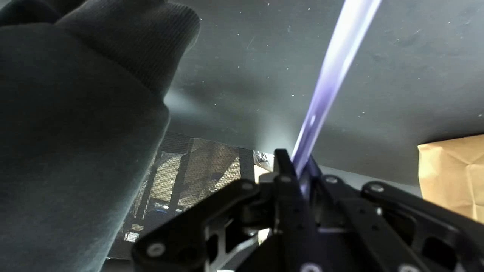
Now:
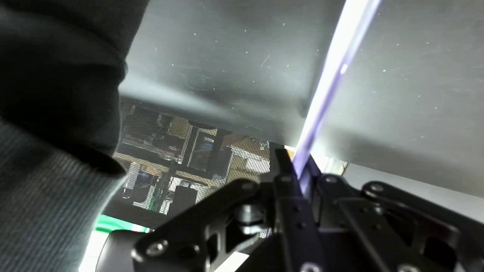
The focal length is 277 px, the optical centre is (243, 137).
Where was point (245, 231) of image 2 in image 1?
moved
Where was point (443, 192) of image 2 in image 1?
hidden
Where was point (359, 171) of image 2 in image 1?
hidden
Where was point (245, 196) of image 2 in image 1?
on the gripper
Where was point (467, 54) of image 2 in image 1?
[382, 21]
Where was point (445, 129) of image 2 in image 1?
[379, 100]
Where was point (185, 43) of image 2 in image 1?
hidden
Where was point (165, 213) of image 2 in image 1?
[133, 240]
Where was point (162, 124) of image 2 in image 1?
hidden
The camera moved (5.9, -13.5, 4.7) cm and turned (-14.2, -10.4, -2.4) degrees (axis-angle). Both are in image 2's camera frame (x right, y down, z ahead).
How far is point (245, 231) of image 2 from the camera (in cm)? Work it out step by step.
Same point in image 1: it moved, so can't triangulate
Estimated depth ≈ 12.3 cm
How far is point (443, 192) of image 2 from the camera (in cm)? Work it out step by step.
Same point in image 1: hidden, so can't triangulate
Estimated depth ≈ 57.7 cm
